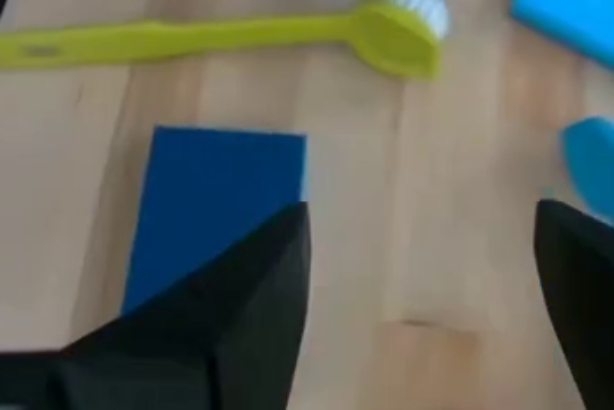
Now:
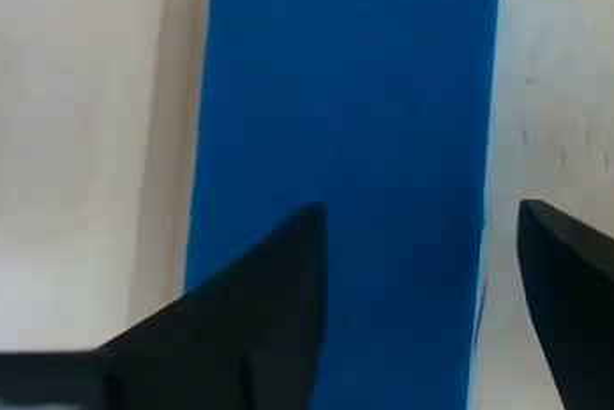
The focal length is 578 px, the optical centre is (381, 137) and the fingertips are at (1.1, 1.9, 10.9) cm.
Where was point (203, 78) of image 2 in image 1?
[143, 192]
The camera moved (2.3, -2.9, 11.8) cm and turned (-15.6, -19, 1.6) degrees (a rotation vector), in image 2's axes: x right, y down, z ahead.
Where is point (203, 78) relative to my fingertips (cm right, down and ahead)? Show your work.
Match in image 1: (143, 192)
Lens distortion: small
With the camera's turn undone = (143, 192) rotated by (15.6, 19, -1.6) degrees = (346, 37)
Parallax in x = 346 - 203 = 143 px
Pixels from centre = 346 - 381 = -35 px
Depth = (focal length · move right - pixels from centre · move ahead) / parallax = (578 · 2.3 - (-35) · 11.8) / 143 = (1329.4 - (-413)) / 143 = 1742.4 / 143 = 12.2 cm
Right of the camera = (x - centre x) · depth / focal length = (203 - 381) · 12.2 / 578 = -3.8 cm
Down from the camera = (y - centre y) · depth / focal length = (78 - 137) · 12.2 / 578 = -1.2 cm
From the fingertips = (right, down, depth) - fingertips = (-3.8, -1.2, 12.2) - (1.1, 1.9, 10.9) = (-4.9, -3.1, 1.3) cm
Would the fingertips close on that exact spot? no
